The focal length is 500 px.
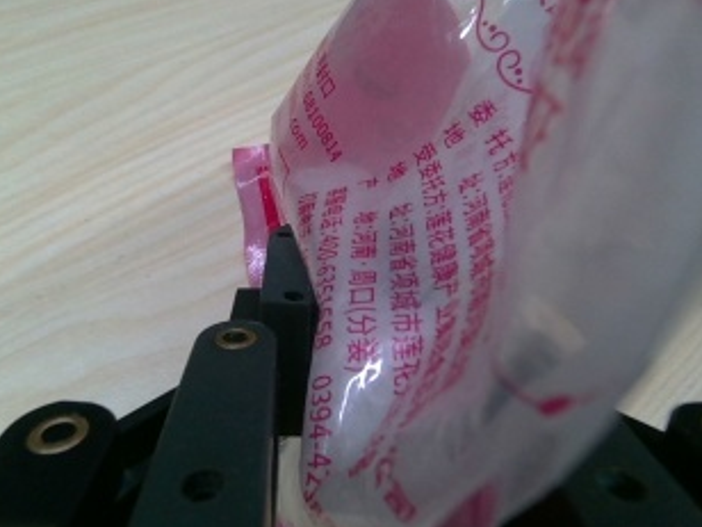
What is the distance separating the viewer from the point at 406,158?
0.302 ft

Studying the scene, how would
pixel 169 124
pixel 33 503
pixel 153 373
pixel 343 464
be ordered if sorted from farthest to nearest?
pixel 169 124 → pixel 153 373 → pixel 343 464 → pixel 33 503

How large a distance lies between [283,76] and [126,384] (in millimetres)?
154

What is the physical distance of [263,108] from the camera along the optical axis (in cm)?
21.1

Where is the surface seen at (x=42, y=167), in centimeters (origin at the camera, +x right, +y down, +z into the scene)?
(-11.4, -3.6, 17.4)

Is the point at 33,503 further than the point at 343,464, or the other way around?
the point at 343,464

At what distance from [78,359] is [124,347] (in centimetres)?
1.3

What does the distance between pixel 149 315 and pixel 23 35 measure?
0.552 feet

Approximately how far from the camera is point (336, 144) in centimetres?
10.6

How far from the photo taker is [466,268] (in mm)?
81

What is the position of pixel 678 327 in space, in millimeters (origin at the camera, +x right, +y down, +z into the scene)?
(110, 22, 175)

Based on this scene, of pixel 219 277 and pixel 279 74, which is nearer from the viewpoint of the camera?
pixel 219 277

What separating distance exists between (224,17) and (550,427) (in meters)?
0.253

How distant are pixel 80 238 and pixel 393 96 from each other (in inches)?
4.72

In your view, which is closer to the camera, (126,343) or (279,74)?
(126,343)

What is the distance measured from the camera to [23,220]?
0.160 m

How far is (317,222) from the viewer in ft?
0.328

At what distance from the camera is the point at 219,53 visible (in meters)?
0.230

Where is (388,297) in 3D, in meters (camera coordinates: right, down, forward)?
(0.006, 0.006, 0.088)

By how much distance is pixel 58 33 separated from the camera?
0.222m

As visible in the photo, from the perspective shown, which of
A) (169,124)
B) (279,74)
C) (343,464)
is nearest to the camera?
(343,464)

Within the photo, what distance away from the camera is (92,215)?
0.165m

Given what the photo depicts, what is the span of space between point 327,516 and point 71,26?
0.251 meters
